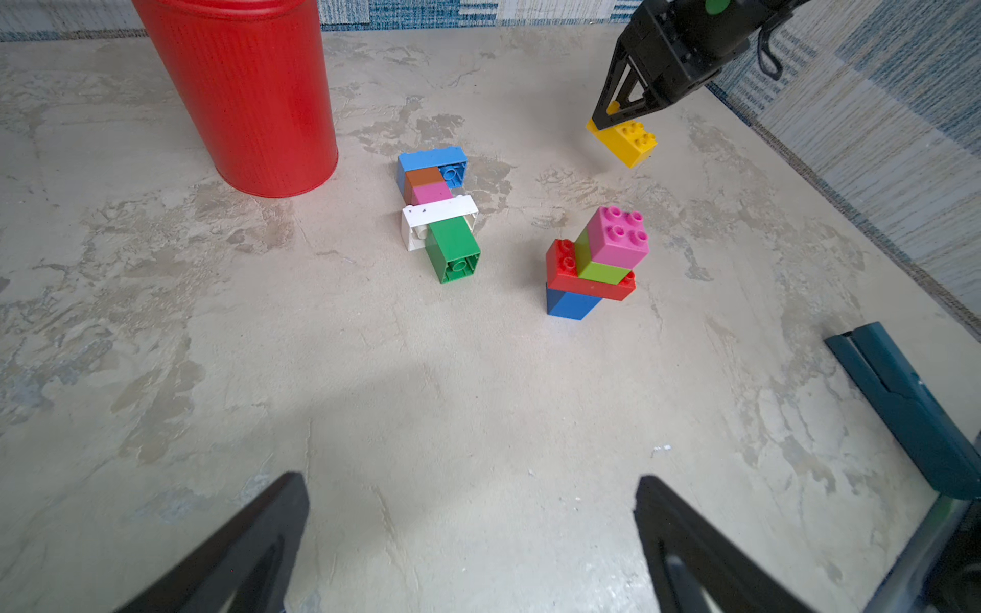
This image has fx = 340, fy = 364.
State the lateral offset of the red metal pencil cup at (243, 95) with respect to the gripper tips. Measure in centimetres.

left 15.6

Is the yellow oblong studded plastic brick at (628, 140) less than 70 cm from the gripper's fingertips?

Yes

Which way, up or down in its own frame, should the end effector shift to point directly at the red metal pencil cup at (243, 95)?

up

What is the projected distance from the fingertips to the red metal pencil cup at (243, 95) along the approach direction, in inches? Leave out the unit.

8.0

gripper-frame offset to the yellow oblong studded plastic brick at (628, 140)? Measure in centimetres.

right 15.9, up 6.3, forward 32.3

